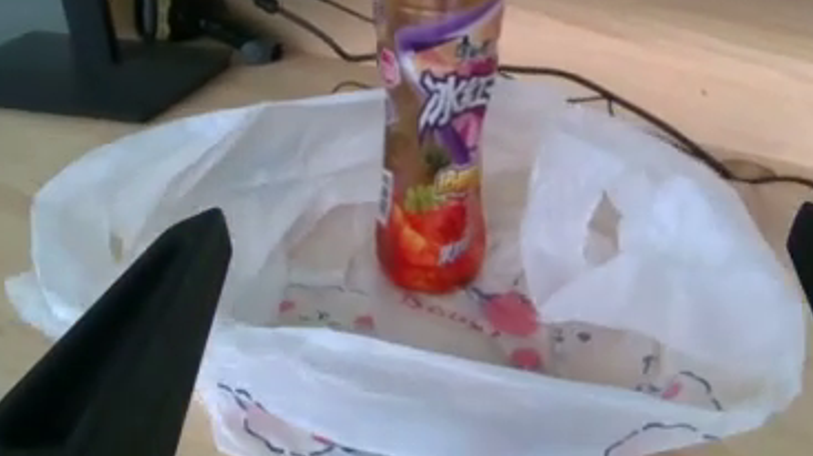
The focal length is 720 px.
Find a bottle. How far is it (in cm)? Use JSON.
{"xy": [437, 7], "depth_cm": 32.7}
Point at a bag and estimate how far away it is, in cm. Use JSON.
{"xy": [468, 410], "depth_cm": 27.4}
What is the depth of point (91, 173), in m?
0.355
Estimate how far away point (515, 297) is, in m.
0.397
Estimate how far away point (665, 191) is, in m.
0.310
